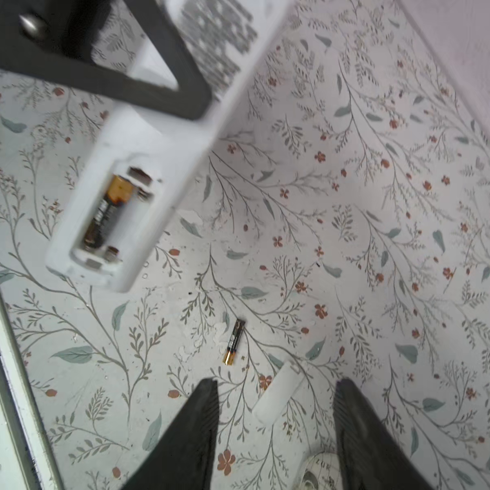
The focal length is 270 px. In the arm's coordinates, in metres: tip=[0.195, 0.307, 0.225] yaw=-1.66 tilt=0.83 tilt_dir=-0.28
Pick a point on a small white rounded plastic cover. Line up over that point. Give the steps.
Small white rounded plastic cover: pixel (278, 396)
Where the gripper would land: (232, 360)
Error right in the picture: about 0.050 m
Error up in the picture: about -0.035 m
Picture right, in the arm's axes = (cos(yaw), sin(yaw)) = (cos(-1.66), sin(-1.66)) = (-0.089, -0.996)
Picture up, in the arm's axes = (-sin(yaw), cos(yaw)) = (0.996, -0.089)
Move = error right * picture right + error up * picture up = 0.050 * (-0.089, -0.996) + (-0.035) * (0.996, -0.089) = (-0.039, -0.047) m
Target = tip + move = (0.195, 0.307) + (-0.039, -0.047) = (0.156, 0.260) m
Length of the move = sqrt((-0.039)^2 + (-0.047)^2) = 0.061 m
Lined up already (within 0.02 m)? 0.061 >= 0.02, so no
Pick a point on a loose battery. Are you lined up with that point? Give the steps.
Loose battery: pixel (235, 342)
Where the gripper would land: (232, 360)
Error right in the picture: about 0.003 m
Error up in the picture: about 0.016 m
Picture right, in the arm's axes = (cos(yaw), sin(yaw)) = (cos(-1.66), sin(-1.66)) = (-0.089, -0.996)
Picture up, in the arm's axes = (-sin(yaw), cos(yaw)) = (0.996, -0.089)
Move = error right * picture right + error up * picture up = 0.003 * (-0.089, -0.996) + 0.016 * (0.996, -0.089) = (0.016, -0.004) m
Target = tip + move = (0.195, 0.307) + (0.016, -0.004) = (0.211, 0.303) m
Length of the move = sqrt(0.016^2 + (-0.004)^2) = 0.016 m
Lined up (within 0.02 m)? 0.016 < 0.02, so yes
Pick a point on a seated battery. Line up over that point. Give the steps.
Seated battery: pixel (106, 212)
Where the gripper would land: (232, 360)
Error right in the picture: about -0.080 m
Error up in the picture: about 0.076 m
Picture right, in the arm's axes = (cos(yaw), sin(yaw)) = (cos(-1.66), sin(-1.66)) = (-0.089, -0.996)
Picture up, in the arm's axes = (-sin(yaw), cos(yaw)) = (0.996, -0.089)
Move = error right * picture right + error up * picture up = -0.080 * (-0.089, -0.996) + 0.076 * (0.996, -0.089) = (0.083, 0.073) m
Target = tip + move = (0.195, 0.307) + (0.083, 0.073) = (0.278, 0.380) m
Length of the move = sqrt(0.083^2 + 0.073^2) = 0.111 m
Lined up already (within 0.02 m)? 0.111 >= 0.02, so no
